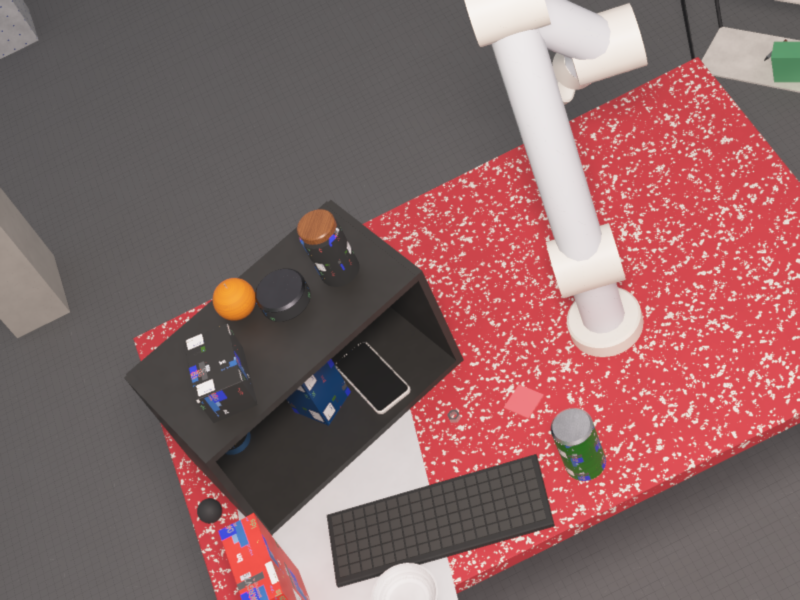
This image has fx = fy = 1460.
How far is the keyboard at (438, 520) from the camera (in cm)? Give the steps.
Real size: about 35.5 cm
Endpoints: (331, 551), (545, 490)
Size in the image = sqrt((545 - 331)^2 + (551 - 490)^2) = 223 px
Distance from the camera = focal length * real size / size in the image = 1460 * 35.5 / 223 = 232.4 cm
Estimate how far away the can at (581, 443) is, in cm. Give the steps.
Real size: about 6.2 cm
Endpoints: (559, 452), (597, 437)
Size in the image = sqrt((597 - 559)^2 + (452 - 437)^2) = 41 px
Distance from the camera = focal length * real size / size in the image = 1460 * 6.2 / 41 = 220.8 cm
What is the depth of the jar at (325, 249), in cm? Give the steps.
Real size: about 6.4 cm
Endpoints: (310, 257), (346, 238)
Size in the image = sqrt((346 - 310)^2 + (257 - 238)^2) = 41 px
Distance from the camera = focal length * real size / size in the image = 1460 * 6.4 / 41 = 227.9 cm
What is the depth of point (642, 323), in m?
2.428
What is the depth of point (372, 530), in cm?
234.1
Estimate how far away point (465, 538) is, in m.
2.288
